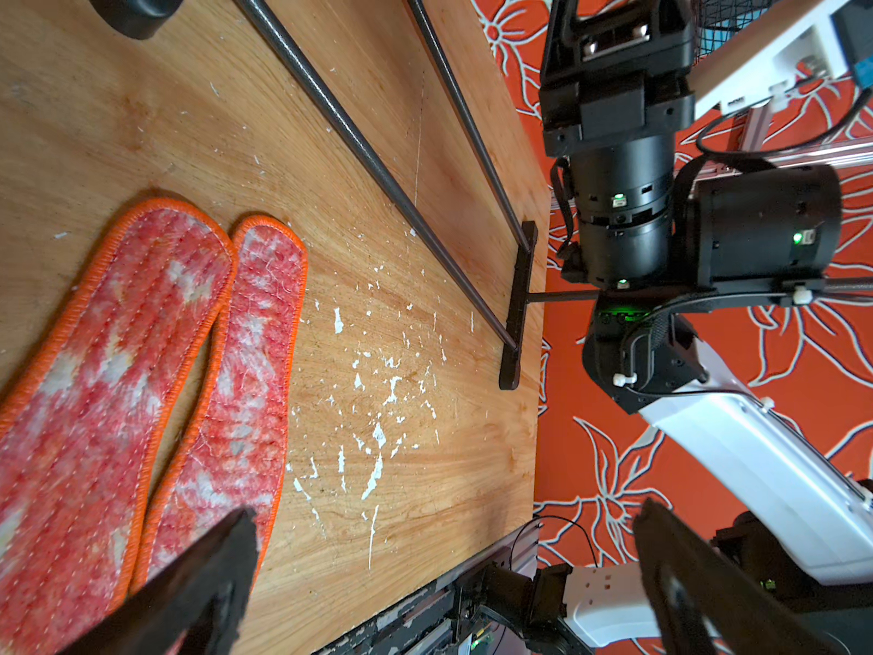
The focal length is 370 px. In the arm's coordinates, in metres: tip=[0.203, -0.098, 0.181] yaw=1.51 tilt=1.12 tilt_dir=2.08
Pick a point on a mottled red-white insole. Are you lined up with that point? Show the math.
Mottled red-white insole: pixel (21, 542)
Spot straight below the gripper: (144, 437)
Error right in the picture ≈ -0.038 m
Error up in the picture ≈ -0.028 m
Picture right, in the arm's axes = (cos(yaw), sin(yaw)) = (cos(1.51), sin(1.51)) = (0.061, 0.998)
Picture up, in the arm's axes = (-sin(yaw), cos(yaw)) = (-0.998, 0.061)
Move = error right * picture right + error up * picture up = -0.038 * (0.061, 0.998) + (-0.028) * (-0.998, 0.061) = (0.026, -0.040) m
Target = tip + move = (0.203, -0.098) + (0.026, -0.040) = (0.229, -0.138) m
Length of the move = sqrt(0.026^2 + (-0.040)^2) = 0.048 m
Lined up (within 0.02 m)? 0.048 >= 0.02, so no
